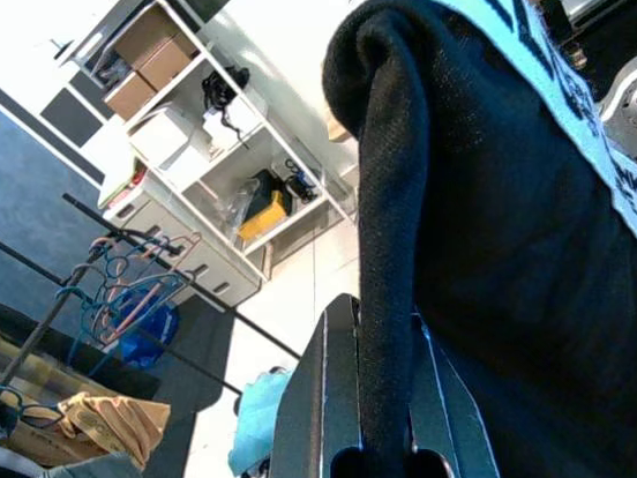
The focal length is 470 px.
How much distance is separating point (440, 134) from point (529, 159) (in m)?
0.021

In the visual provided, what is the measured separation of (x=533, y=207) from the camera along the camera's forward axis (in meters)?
0.092

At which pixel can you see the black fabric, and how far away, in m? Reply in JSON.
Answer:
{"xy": [382, 431], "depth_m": 0.064}

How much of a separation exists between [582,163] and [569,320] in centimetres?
3.7

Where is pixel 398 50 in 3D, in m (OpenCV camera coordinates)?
(0.012, -0.028, 0.069)

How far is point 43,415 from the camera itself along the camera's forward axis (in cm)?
82.8

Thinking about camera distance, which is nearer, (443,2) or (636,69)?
(443,2)

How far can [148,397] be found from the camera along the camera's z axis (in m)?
1.053

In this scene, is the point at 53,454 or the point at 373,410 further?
the point at 53,454

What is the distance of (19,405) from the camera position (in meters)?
0.818

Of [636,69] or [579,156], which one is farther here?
[636,69]

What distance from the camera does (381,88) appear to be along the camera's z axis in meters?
0.071

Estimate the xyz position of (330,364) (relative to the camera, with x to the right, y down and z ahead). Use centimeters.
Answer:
(0.2, 2.1, 7.6)

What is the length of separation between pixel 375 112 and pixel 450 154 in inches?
0.67

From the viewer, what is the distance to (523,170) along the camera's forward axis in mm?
86

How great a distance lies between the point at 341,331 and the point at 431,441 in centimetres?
2.7

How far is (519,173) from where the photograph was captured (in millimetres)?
85

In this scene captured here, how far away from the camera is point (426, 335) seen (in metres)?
0.083
